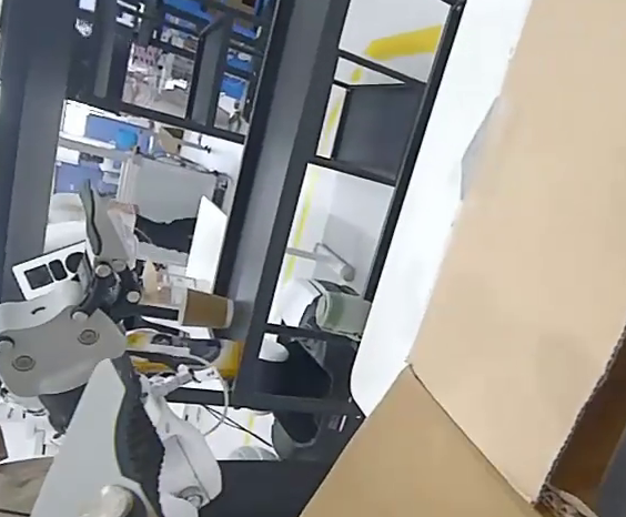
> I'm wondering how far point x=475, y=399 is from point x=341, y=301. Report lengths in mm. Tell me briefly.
From point x=341, y=301 to point x=475, y=399 it is 884 mm.
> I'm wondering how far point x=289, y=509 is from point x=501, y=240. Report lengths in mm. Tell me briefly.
From point x=501, y=240 to point x=289, y=509 it is 844 mm.
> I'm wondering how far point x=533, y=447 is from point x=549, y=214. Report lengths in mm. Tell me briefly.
From point x=549, y=214 to point x=533, y=447 it is 89 mm.
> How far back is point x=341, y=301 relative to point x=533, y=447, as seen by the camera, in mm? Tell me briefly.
Subtracting the depth of point x=533, y=447 from that of point x=341, y=301 gives 922 mm.
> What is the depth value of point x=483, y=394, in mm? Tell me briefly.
The z-distance from the camera to point x=483, y=394 is 213 mm.
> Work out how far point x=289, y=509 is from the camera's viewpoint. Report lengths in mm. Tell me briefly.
Point x=289, y=509 appears at a camera distance of 927 mm.
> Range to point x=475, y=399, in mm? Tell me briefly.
Seen from the camera, point x=475, y=399 lies at a depth of 216 mm.
